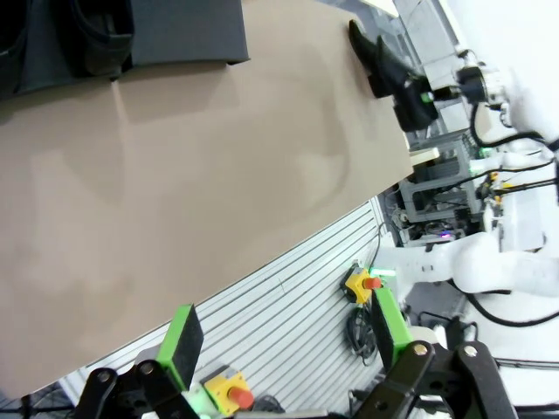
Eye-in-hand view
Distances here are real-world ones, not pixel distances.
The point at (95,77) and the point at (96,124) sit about 7.2 cm from each other.
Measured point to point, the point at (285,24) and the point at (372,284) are 72.0 cm apart.
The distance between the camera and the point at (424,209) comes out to 276.7 cm.
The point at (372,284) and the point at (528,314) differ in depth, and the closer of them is the point at (372,284).
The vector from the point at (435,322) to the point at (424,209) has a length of 114.8 cm.
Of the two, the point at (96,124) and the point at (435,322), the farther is the point at (435,322).
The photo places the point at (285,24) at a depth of 67.0 cm.
